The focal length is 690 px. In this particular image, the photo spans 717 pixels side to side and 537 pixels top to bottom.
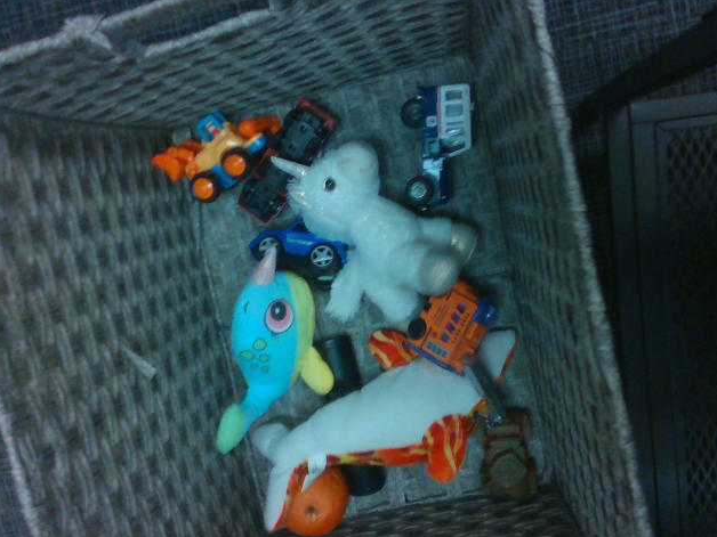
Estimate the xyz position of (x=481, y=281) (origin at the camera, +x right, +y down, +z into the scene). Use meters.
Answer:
(0.081, 0.008, 0.457)

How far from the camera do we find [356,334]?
47.8 centimetres

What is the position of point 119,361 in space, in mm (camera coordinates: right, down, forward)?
(-133, 52, 389)

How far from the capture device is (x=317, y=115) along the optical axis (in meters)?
0.433

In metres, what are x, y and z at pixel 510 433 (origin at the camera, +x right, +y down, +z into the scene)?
(0.101, 0.110, 0.462)

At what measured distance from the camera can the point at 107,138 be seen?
41.0cm

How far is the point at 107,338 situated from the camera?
1.256 ft

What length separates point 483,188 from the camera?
1.457 ft

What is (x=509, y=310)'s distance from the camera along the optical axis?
18.01 inches

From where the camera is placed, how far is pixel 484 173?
1.450 ft

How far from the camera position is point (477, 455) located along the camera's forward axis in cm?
47.8

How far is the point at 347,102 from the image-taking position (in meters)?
0.447
